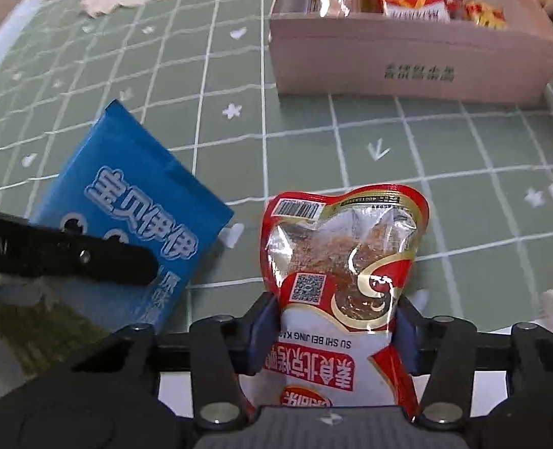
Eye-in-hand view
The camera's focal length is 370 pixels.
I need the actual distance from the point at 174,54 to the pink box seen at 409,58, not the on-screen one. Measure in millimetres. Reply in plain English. Around 210 mm.
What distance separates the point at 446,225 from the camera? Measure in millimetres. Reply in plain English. 202 mm from the camera.
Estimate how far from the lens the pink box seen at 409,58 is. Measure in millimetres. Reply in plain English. About 218 mm.
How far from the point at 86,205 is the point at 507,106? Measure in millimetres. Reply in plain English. Looks like 281 mm.
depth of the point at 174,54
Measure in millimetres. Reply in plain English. Somewhere near 314 mm.
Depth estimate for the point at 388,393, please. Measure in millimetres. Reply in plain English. The point at 388,393 sits about 116 mm away.
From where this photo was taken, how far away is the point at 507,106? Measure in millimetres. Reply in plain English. 235 mm.
